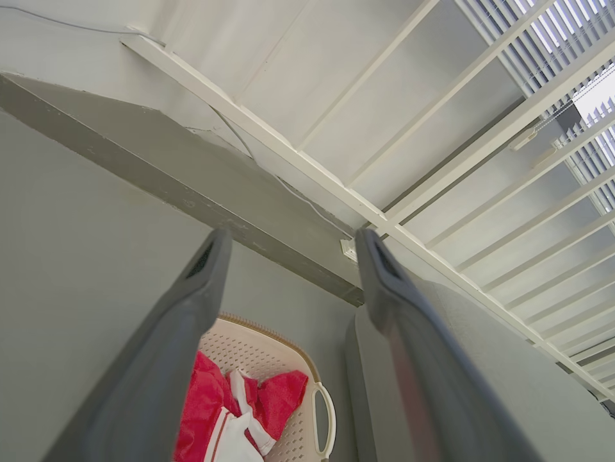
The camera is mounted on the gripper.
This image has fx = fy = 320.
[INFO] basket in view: Yes.
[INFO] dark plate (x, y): Dark plate not visible.
